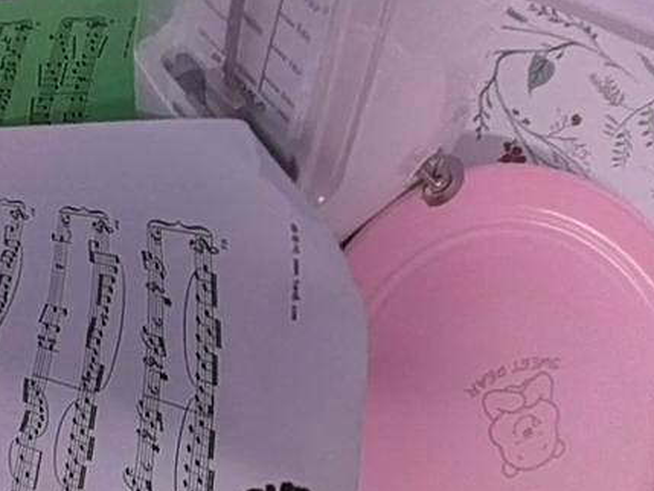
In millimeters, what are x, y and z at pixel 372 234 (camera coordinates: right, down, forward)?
(16, -4, 179)

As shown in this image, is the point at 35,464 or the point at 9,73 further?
the point at 9,73

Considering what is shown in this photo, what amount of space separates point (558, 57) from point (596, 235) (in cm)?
11.3

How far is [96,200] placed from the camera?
183mm

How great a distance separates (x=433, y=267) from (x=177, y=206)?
0.10 meters

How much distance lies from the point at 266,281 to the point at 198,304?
0.03m

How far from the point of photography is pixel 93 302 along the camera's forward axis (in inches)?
6.83

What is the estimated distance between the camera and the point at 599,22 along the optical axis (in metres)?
0.29

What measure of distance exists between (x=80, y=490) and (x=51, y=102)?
0.544ft

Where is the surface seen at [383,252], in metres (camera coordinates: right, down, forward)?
(0.020, 0.002, 0.182)

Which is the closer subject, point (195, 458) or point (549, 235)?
point (195, 458)

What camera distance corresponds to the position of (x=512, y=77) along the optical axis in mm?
252

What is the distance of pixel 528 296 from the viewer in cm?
20.6

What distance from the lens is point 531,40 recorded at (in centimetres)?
26.4

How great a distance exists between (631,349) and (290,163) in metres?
0.18

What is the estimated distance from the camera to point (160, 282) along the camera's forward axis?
0.18 meters

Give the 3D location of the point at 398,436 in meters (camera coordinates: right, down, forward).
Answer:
(0.027, 0.068, 0.177)

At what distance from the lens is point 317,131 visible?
12.1 centimetres

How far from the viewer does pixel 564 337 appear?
0.670ft

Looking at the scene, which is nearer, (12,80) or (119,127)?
(119,127)

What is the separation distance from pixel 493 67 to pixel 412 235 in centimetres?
12.2

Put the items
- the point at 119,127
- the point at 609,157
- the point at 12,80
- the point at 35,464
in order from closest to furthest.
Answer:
the point at 35,464 → the point at 119,127 → the point at 12,80 → the point at 609,157

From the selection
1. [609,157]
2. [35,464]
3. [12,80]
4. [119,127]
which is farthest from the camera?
[609,157]
